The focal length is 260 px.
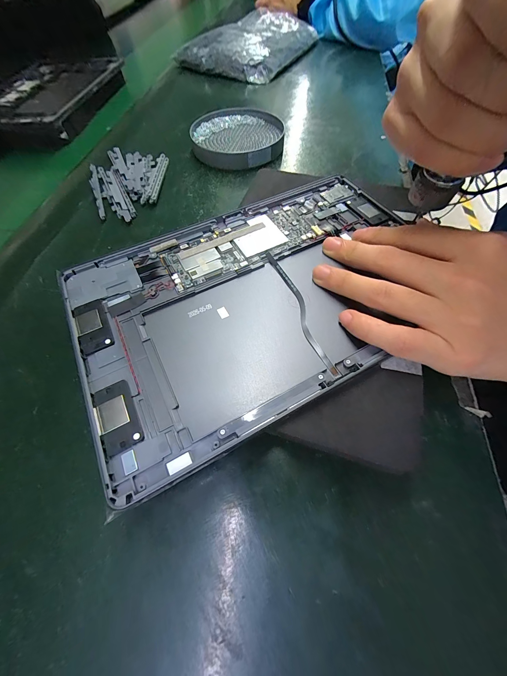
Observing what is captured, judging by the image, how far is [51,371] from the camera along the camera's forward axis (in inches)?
7.19

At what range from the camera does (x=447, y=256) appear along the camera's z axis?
151 mm

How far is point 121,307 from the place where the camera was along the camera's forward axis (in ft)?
0.59

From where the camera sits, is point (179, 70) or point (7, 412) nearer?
point (7, 412)

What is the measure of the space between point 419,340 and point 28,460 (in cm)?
23.3

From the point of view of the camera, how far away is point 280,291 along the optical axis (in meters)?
0.19

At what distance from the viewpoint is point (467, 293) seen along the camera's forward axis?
0.448 feet

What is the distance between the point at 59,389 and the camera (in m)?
0.17

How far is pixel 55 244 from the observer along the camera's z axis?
0.24 m

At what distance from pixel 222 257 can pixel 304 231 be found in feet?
0.23

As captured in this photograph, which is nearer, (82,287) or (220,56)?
(82,287)

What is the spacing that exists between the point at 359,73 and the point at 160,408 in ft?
2.53

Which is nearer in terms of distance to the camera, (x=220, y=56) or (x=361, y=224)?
(x=361, y=224)

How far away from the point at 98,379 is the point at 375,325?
0.533 feet

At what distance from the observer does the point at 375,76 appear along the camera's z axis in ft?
1.81

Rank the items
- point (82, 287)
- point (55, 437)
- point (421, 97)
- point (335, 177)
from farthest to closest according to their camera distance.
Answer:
1. point (335, 177)
2. point (82, 287)
3. point (55, 437)
4. point (421, 97)

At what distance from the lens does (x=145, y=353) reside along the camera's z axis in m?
0.16

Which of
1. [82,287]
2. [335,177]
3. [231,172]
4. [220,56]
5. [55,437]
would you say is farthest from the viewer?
[220,56]

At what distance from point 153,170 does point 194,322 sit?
0.777ft

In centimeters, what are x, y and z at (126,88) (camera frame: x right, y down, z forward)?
(-22.3, -43.7, 45.9)

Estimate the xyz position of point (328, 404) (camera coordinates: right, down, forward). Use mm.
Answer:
(42, 37, 145)

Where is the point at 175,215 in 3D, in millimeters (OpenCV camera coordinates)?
(-81, -126, 270)

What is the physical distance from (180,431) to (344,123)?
1.433ft
